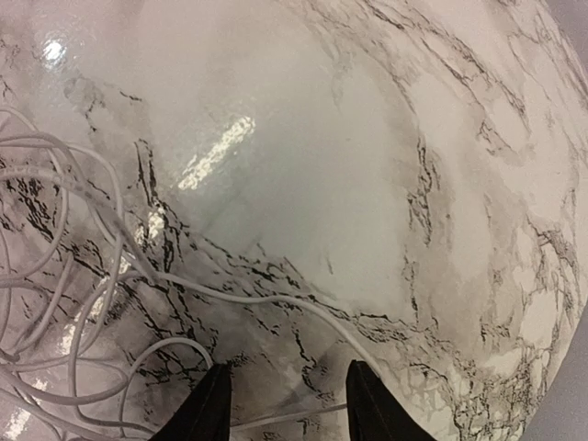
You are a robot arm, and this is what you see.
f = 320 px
What's the depth to point 512,250?

That's 13.7cm.

What's the depth to point 231,243?

That's 9.7cm.

What's the depth to point 351,303?

That's 10.9cm.

What's the depth to point 366,189?

That's 11.1cm.

What's the depth to point 152,37?

That's 8.9cm.

